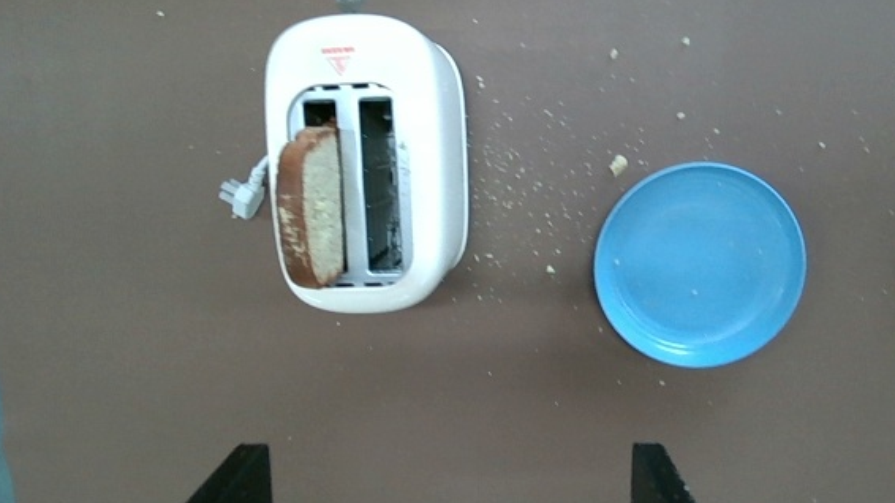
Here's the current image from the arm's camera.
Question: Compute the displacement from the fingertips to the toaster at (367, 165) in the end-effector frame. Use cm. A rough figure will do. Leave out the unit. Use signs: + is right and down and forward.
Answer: (-8, -8, 30)

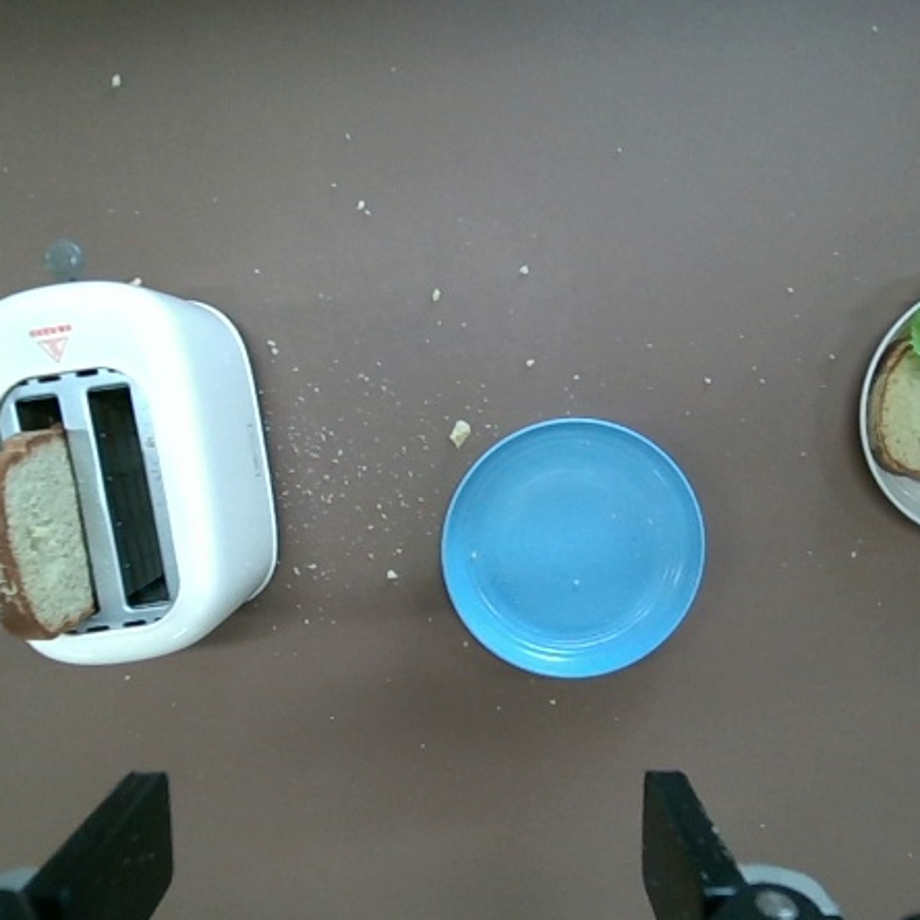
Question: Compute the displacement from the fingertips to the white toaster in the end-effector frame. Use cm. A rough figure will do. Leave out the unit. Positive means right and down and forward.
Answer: (-14, -5, 30)

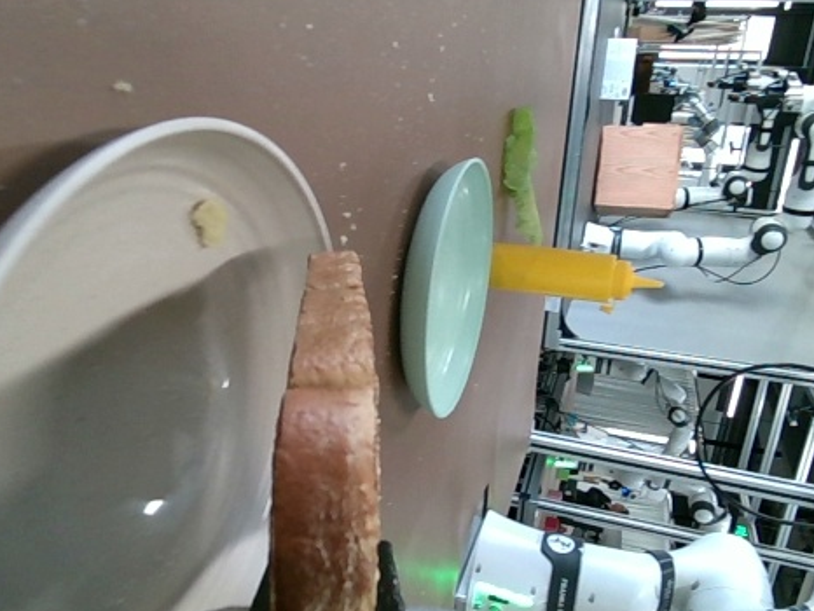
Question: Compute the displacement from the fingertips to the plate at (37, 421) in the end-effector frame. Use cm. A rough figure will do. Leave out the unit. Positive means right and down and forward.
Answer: (-7, -4, 0)

